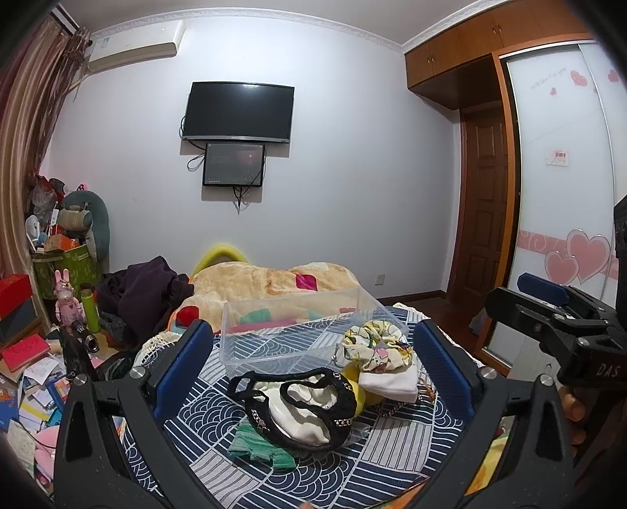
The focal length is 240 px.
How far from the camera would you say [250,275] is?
2.947 ft

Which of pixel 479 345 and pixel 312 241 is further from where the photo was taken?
pixel 312 241

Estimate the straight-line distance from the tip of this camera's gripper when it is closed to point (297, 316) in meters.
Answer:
0.329

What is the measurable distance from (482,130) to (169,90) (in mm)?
2718

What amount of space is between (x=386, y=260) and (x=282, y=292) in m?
1.435

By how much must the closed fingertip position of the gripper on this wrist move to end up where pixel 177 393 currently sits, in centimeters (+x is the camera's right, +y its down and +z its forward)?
(-5.2, 1.9, -6.1)

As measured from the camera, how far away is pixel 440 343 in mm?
88

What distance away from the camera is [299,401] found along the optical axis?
210mm

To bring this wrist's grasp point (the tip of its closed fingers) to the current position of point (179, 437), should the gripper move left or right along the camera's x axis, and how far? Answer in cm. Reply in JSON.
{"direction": "left", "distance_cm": 16.1}

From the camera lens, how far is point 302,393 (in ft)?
0.727

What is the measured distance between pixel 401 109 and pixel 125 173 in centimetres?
230.1

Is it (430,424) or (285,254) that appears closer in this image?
(430,424)

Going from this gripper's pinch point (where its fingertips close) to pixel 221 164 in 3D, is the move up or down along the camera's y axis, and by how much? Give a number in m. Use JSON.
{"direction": "up", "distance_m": 0.610}

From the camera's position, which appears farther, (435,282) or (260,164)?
(435,282)

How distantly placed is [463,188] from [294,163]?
1707mm

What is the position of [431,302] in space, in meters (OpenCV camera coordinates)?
(1.211, 0.505, 2.241)

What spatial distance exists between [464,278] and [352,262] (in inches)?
47.69

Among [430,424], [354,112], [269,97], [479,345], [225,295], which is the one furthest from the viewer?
[354,112]

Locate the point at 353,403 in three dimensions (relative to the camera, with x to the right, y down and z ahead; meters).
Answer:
(0.038, 0.145, 0.199)

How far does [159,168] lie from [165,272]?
1.037 metres

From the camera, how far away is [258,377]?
0.245 m

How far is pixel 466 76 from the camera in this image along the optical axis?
48.31 inches

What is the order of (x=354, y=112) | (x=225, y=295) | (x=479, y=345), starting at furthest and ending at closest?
(x=354, y=112)
(x=479, y=345)
(x=225, y=295)

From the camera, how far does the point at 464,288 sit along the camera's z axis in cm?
205.3

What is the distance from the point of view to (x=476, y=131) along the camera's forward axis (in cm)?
176.9

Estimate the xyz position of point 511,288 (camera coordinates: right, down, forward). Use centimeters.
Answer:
(117.2, 20.7, 106.0)

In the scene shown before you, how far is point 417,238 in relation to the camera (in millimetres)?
2115
